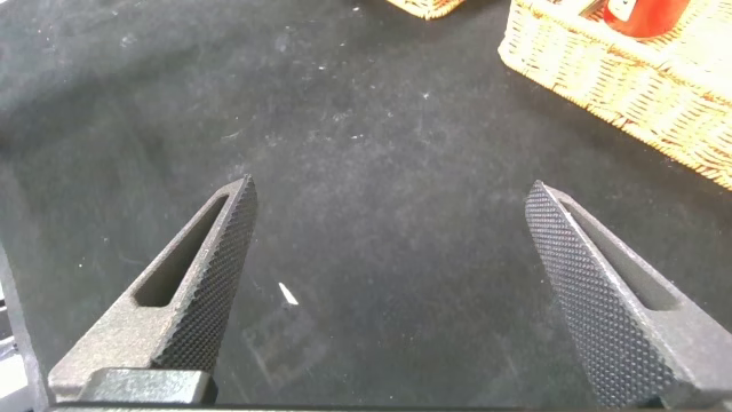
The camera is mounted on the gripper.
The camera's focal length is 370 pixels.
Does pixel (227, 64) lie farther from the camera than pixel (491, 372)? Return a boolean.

True

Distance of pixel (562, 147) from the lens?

Approximately 0.287 metres.

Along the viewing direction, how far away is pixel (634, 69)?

Approximately 0.246 metres.

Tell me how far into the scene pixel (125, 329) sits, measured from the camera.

Approximately 0.078 metres.

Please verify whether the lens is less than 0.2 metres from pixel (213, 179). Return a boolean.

False

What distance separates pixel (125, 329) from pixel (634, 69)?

Approximately 0.310 metres.

